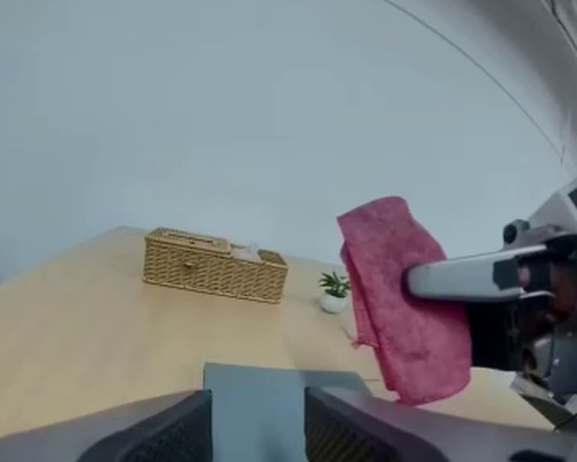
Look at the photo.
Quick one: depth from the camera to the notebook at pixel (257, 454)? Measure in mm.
157 millimeters.

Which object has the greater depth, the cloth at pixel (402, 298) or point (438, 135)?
Point (438, 135).

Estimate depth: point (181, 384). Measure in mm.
223 millimeters.

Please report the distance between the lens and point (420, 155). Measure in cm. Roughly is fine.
121 centimeters.

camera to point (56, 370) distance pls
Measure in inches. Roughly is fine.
7 inches.

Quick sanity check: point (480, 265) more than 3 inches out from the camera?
Yep.

